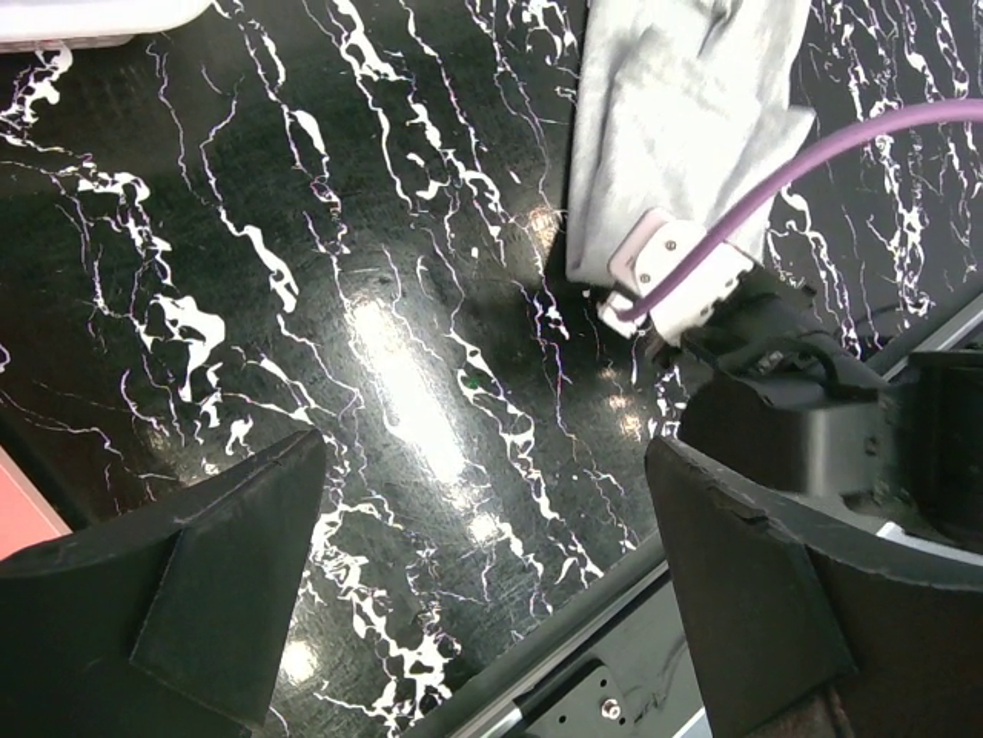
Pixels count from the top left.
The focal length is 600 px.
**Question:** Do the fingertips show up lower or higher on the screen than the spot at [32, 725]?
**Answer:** higher

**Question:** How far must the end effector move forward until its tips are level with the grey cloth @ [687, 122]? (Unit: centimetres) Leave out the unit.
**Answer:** 35.0

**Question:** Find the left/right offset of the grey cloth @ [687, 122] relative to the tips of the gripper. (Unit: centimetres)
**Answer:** right: 14.4

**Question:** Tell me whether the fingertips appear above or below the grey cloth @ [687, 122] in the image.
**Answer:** below

